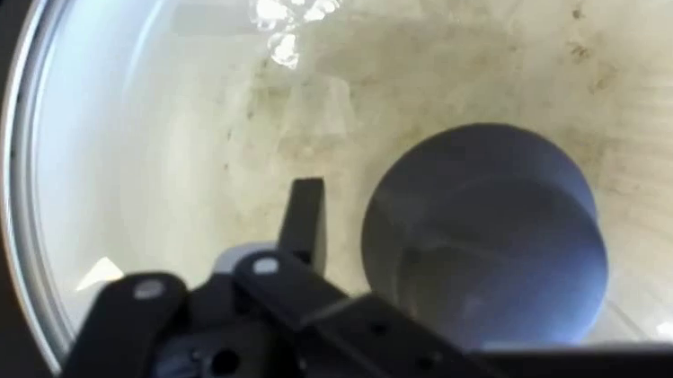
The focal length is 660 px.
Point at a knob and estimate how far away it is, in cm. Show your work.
Position in the image: (478, 220)
Opposite edges: (361, 238), (601, 234)
Size in pixels = √((601 − 361)² + (238 − 234)²) = 240 px
True size ≈ 6.1 cm
Distance = focal length × true size / size in pixels = 660 × 6.1 / 240 = 16.8 cm
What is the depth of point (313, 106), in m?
0.264
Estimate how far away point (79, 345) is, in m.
0.095
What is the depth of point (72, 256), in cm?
21.2
